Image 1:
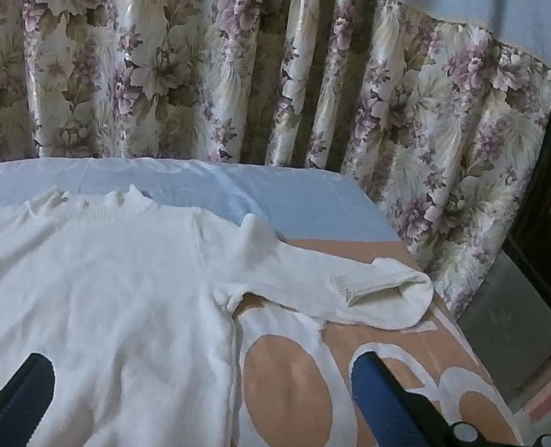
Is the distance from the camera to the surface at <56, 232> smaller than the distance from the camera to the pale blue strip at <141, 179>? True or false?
true
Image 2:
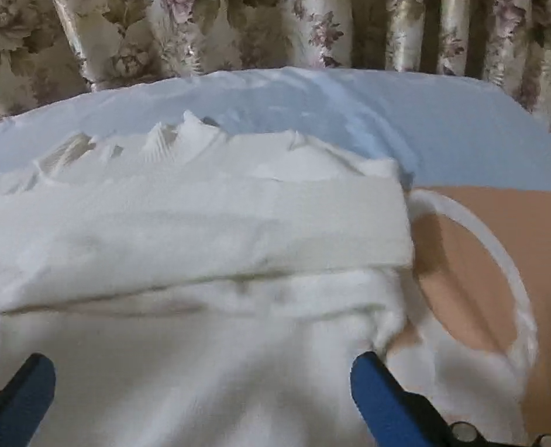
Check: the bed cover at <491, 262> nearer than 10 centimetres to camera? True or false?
false
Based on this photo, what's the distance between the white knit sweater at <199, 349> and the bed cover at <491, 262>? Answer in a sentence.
The actual distance between the white knit sweater at <199, 349> and the bed cover at <491, 262> is close to 19.0 centimetres.
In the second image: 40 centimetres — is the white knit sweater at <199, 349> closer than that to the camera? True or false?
true
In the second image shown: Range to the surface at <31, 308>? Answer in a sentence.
The depth of the surface at <31, 308> is 18.3 centimetres.
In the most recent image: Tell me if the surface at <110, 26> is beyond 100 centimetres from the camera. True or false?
false
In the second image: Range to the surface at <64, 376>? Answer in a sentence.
The depth at the surface at <64, 376> is 15.4 centimetres.
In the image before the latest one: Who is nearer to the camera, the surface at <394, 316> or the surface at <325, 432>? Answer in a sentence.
Of the surface at <394, 316> and the surface at <325, 432>, the shallower in depth is the surface at <325, 432>.
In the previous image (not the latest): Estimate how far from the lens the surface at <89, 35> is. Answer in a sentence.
In camera coordinates, the surface at <89, 35> has a depth of 66.2 centimetres.
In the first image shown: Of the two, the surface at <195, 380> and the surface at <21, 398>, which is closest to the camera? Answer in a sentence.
Between the surface at <195, 380> and the surface at <21, 398>, the one that comes first in depth is the surface at <21, 398>.
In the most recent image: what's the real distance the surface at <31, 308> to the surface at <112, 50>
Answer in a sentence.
The distance of the surface at <31, 308> from the surface at <112, 50> is about 56.8 centimetres.
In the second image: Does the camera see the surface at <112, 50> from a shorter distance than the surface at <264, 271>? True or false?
false
